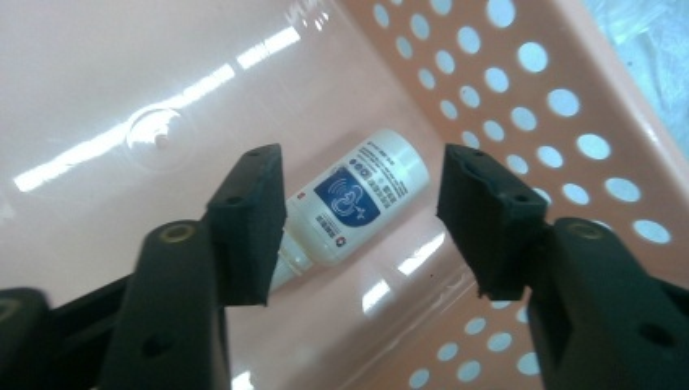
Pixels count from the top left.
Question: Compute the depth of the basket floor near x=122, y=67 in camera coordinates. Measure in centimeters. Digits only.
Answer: 14.2

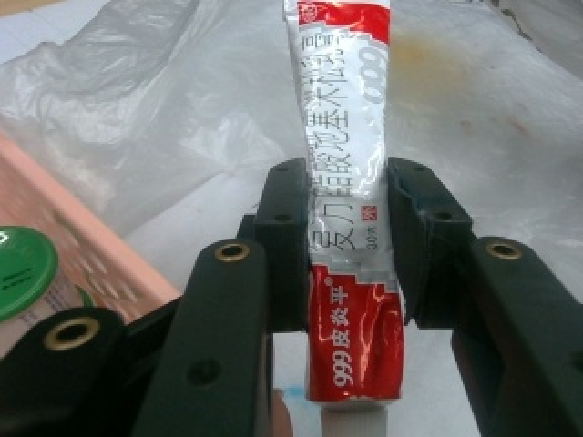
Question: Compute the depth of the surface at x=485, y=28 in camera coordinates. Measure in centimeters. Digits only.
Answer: 39.6

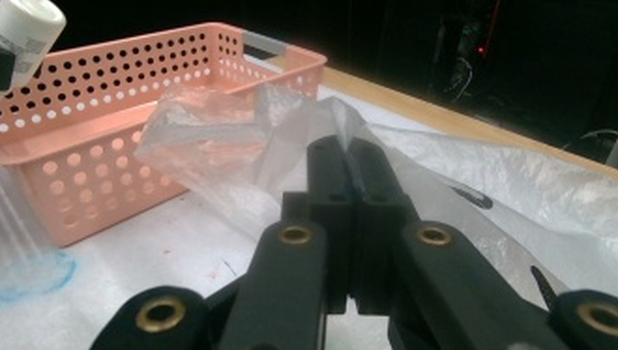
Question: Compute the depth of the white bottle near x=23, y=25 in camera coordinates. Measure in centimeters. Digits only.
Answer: 21.6

